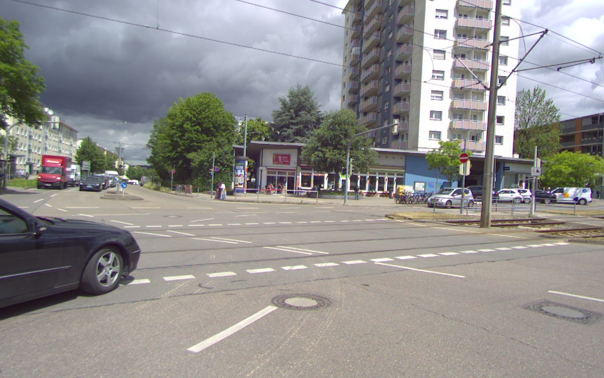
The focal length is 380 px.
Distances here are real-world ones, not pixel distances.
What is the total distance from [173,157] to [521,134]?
6131 cm

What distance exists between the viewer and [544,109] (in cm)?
7076

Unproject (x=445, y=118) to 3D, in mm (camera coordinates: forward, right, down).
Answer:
(54729, 20330, -9599)

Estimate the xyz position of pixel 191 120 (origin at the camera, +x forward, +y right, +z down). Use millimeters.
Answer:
(53463, -15902, -9472)

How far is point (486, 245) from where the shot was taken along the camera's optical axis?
33.0 ft

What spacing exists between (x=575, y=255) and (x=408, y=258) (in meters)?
4.37

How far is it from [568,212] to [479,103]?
34019 mm

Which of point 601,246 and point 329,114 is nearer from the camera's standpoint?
point 601,246

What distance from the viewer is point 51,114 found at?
30.1 metres

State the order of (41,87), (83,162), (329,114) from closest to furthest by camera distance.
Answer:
1. (41,87)
2. (329,114)
3. (83,162)

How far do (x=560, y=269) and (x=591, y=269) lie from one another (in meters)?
0.65

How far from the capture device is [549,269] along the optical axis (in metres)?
7.35

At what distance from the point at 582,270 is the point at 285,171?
4280cm

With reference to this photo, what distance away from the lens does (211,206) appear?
67.6 feet

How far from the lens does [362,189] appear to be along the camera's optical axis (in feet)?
164

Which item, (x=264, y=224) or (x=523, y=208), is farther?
(x=523, y=208)

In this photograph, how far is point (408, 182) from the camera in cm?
4449

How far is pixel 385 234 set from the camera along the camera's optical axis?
11412mm

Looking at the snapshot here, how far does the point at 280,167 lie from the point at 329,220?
35.1 meters

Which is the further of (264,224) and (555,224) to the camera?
(555,224)

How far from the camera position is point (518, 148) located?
7010 cm

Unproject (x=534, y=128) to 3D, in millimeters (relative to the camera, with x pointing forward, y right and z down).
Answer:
(75644, 45085, -11313)

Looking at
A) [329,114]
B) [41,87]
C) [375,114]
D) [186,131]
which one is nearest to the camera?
[41,87]
